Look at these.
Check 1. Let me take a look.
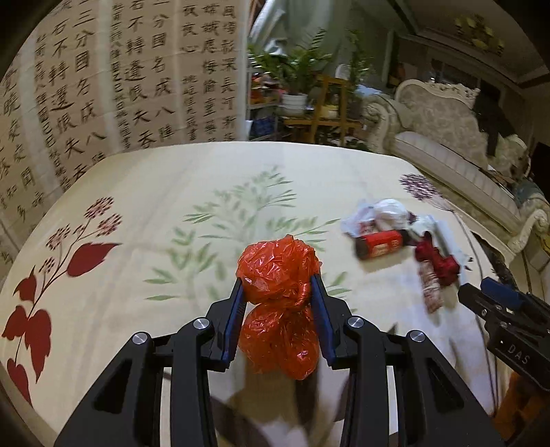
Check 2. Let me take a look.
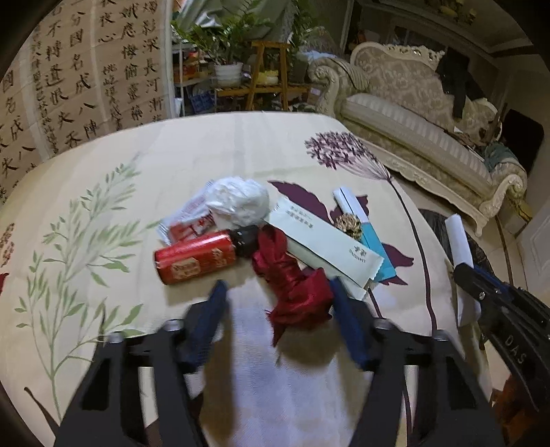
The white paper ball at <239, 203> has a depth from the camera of 13.3 centimeters.
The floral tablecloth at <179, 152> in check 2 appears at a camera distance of 23.0 centimeters.
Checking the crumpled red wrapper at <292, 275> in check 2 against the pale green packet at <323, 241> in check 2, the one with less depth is the crumpled red wrapper.
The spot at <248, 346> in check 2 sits 10.7 centimeters from the camera.
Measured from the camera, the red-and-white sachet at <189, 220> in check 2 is 14.3 centimeters away.
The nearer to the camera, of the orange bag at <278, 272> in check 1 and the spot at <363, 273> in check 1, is the orange bag at <278, 272> in check 1.
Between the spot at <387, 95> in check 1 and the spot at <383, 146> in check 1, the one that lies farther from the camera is the spot at <387, 95> in check 1.
